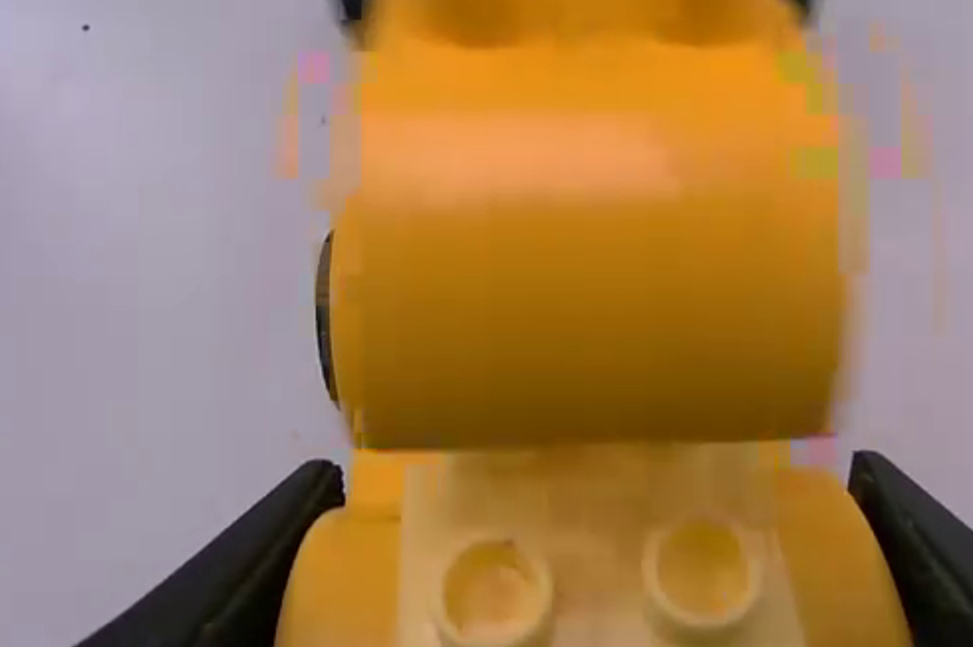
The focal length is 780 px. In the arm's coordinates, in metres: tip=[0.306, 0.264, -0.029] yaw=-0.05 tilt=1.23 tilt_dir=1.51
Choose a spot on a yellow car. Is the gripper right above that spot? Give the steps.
Yellow car: pixel (604, 497)
Going straight down, the gripper lands at: (592, 504)
Gap right in the picture ≈ 0.000 m
Gap up in the picture ≈ -0.013 m
Picture right, in the arm's axes = (cos(yaw), sin(yaw)) = (cos(-0.05), sin(-0.05)) = (0.999, -0.050)
Picture up, in the arm's axes = (-sin(yaw), cos(yaw)) = (0.050, 0.999)
Move = gap right × picture right + gap up × picture up = 0.000 × (0.999, -0.050) + (-0.013) × (0.050, 0.999) = (-0.001, -0.013) m
Target = tip + move = (0.306, 0.264) + (-0.001, -0.013) = (0.305, 0.251) m
Distance to move = √((-0.001)² + (-0.013)²) = 0.013 m
Lined up (within 0.02 m)? 0.013 < 0.02, so yes
